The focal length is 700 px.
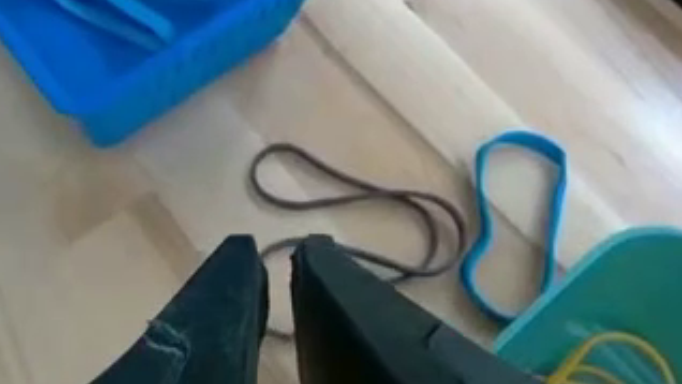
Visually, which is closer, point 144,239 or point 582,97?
point 144,239

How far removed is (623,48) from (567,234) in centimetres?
9.0

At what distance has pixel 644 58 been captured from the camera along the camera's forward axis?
30.4 cm

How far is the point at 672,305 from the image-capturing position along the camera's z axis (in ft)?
0.734

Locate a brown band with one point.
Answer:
(369,189)

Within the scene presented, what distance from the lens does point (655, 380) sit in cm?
24.2

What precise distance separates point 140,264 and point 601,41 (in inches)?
8.13

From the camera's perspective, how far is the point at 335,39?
28.3 cm

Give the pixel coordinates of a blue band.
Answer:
(511, 209)

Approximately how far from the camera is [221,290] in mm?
83

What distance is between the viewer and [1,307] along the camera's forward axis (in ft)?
0.714

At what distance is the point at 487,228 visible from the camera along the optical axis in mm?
257

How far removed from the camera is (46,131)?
0.802ft

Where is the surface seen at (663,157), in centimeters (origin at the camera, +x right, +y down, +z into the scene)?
(11.9, -1.4, 28.6)

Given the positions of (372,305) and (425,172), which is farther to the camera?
(425,172)

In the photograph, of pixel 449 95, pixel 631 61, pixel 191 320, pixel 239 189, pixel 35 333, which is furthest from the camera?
pixel 631 61

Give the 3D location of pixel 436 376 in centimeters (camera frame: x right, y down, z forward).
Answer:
(0.8, 1.7, 6.8)

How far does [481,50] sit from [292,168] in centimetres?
9.5
